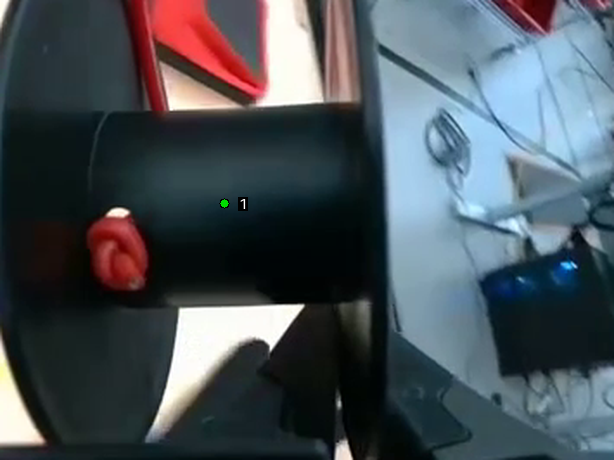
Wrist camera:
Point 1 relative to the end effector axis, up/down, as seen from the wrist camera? 1.1in up
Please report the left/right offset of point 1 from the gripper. 0.8in left
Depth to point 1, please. 3.6in
